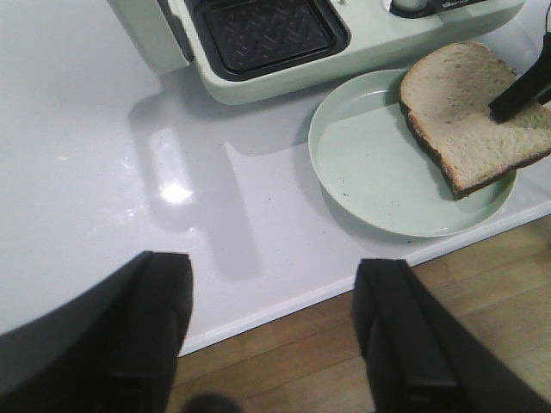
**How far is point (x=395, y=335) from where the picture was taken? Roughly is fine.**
0.08 m.

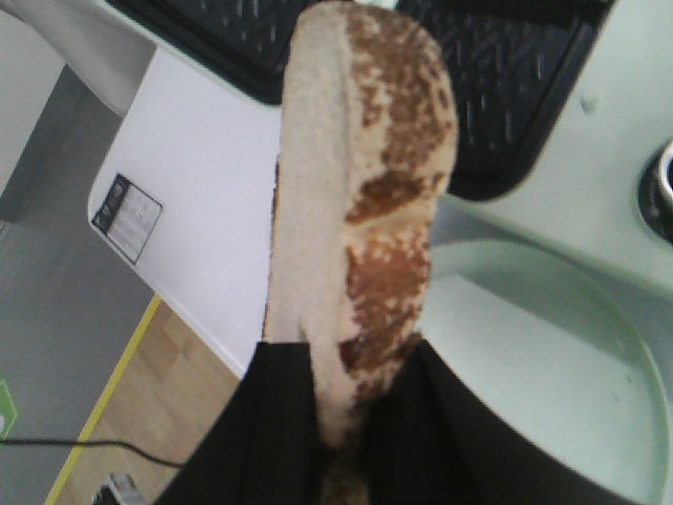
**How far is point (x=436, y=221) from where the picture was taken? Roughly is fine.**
0.35 m.

